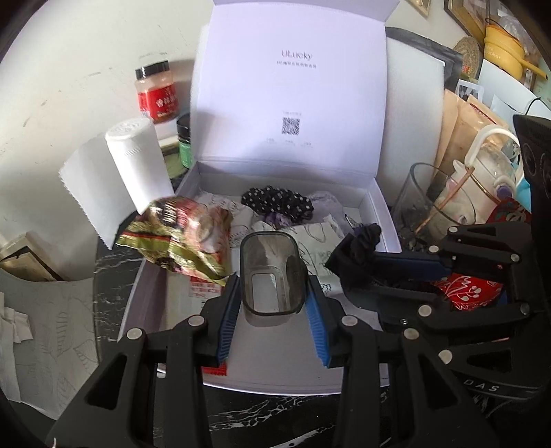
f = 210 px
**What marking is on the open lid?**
small dark lettering

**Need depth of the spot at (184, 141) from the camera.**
The depth is 31cm.

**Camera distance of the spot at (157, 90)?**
About 29cm from the camera.

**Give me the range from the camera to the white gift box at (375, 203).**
Depth: 26cm.

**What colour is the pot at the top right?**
Yellow

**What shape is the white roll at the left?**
a cylinder

